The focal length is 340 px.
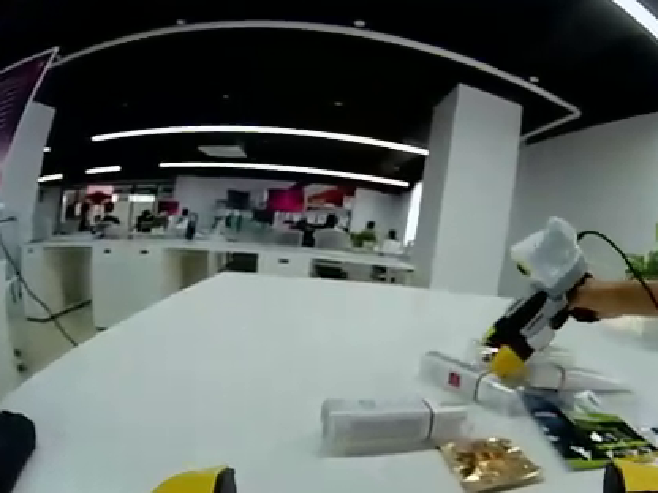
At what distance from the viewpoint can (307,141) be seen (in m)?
5.023

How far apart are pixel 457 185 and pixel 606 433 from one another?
287.1 cm

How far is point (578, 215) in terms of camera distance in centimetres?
252.9

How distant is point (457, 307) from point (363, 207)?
4.517m

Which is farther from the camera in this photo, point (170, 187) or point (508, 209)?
point (170, 187)

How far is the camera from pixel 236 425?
0.735 feet

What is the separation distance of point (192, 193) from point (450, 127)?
14.009 feet

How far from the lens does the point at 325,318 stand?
591 millimetres

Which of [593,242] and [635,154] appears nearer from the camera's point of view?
[635,154]

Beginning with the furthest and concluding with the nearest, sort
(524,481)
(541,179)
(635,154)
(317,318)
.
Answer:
(541,179) → (635,154) → (317,318) → (524,481)

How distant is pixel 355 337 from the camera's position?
0.486 metres

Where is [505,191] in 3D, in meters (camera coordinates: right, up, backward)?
(1.611, 0.577, -2.823)

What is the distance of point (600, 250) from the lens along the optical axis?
2.177 metres

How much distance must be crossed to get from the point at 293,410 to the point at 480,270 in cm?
290.9

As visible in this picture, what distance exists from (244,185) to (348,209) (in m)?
1.804

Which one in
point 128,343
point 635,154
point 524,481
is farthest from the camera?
point 635,154

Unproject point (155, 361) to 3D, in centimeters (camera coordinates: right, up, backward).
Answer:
(-20.0, -11.2, -32.4)

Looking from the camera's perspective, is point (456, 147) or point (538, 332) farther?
point (456, 147)

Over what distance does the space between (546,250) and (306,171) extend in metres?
5.307

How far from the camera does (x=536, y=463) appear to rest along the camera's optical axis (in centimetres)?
17.4

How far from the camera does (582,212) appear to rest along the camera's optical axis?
2.469 metres

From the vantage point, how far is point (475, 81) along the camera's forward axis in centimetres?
279.6

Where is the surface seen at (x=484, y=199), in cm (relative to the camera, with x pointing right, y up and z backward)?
(139.1, 47.4, -282.4)
